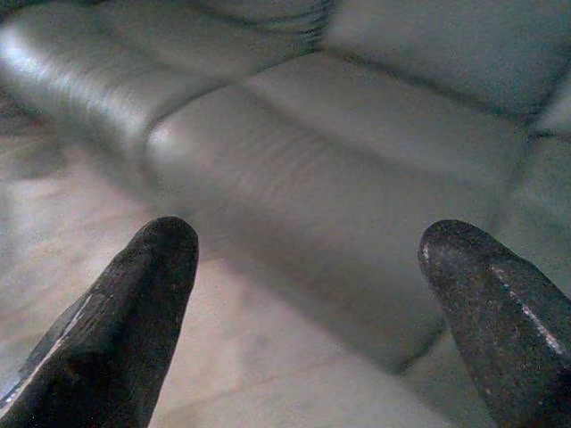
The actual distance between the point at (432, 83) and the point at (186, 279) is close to 37 inches.
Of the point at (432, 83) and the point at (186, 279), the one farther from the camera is the point at (432, 83).
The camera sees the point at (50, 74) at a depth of 31 inches.
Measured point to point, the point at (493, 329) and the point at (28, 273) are 45 inches apart.
